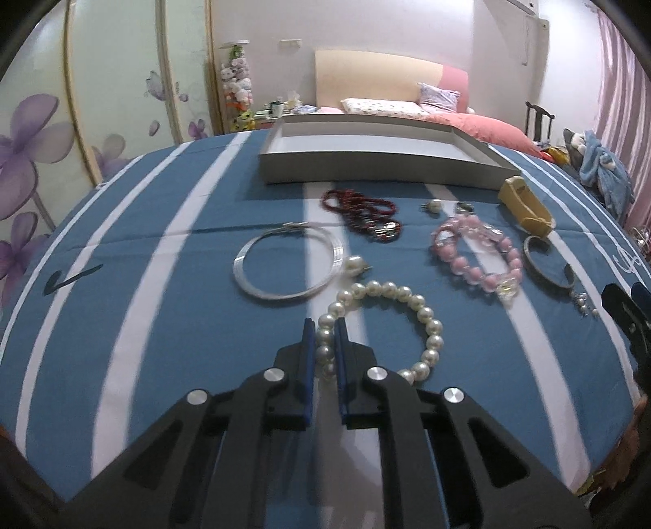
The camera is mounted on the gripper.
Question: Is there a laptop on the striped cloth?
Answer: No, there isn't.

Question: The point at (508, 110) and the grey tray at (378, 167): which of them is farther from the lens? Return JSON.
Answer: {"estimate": "point at (508, 110)"}

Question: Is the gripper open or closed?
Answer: The gripper looks slightly open, with a narrow gap between its two black fingertips.

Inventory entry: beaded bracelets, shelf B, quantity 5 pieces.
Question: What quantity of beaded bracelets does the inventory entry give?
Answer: The entry gives a quantity of 5 pieces.

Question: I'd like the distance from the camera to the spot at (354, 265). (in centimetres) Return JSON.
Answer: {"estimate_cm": 15.6}

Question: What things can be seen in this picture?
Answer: There are several bracelets, a hair claw clip, a dark hairpin and a shallow tray on a striped cloth, with a bed, a chair and a curtain behind.

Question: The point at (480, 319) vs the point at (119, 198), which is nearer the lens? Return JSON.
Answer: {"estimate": "point at (480, 319)"}

